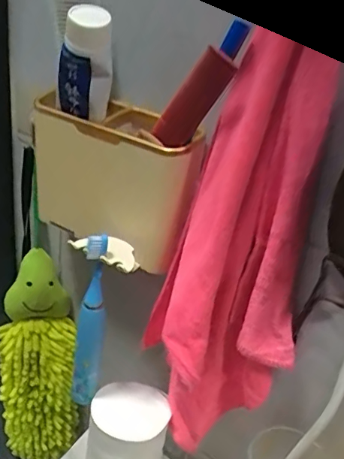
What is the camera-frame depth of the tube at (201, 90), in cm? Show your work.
Edges: (247, 21), (163, 145)
True span parallel to the image plane ≈ 9.9 cm
Apparent span = √((247 - 163)² + (145 - 21)²) = 150 px
Focal length ≈ 500 px
Distance = focal length · true span / apparent span = 500 · 9.9 / 150 = 33.0 cm
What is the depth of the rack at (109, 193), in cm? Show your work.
Edges: (33, 127), (198, 182)
True span parallel to the image plane ≈ 15.3 cm
Apparent span = √((198 - 33)² + (182 - 127)²) = 174 px
Distance = focal length · true span / apparent span = 500 · 15.3 / 174 = 44.0 cm
